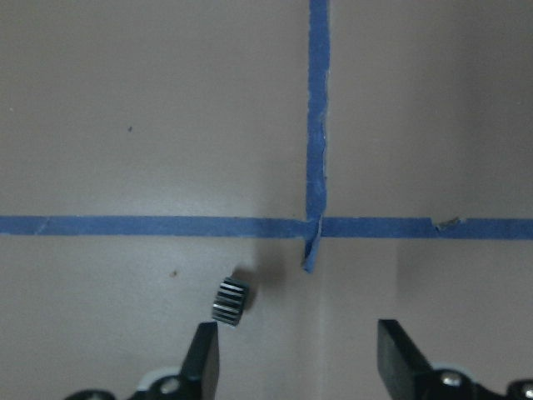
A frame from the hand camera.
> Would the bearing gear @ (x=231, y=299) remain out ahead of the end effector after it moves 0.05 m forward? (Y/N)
N
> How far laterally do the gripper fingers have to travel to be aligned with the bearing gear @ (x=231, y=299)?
2.9 cm to the left
